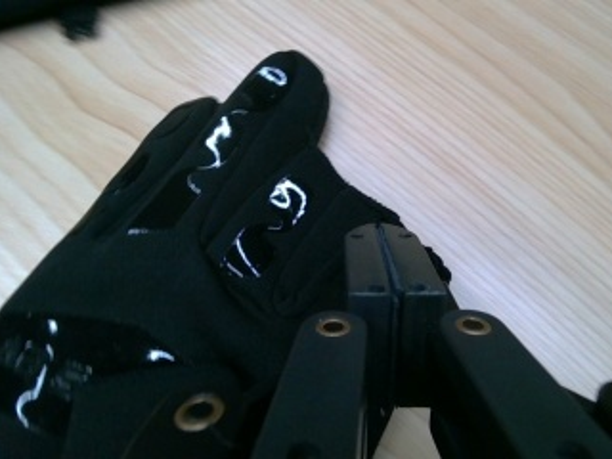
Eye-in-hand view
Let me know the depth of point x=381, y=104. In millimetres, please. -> 143 mm
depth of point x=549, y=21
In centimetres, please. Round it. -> 16 cm
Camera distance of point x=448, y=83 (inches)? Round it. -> 6 in
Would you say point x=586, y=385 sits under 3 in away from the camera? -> no
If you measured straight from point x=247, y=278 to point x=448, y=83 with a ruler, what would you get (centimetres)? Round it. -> 10 cm
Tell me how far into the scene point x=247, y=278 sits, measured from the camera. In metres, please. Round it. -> 0.10 m
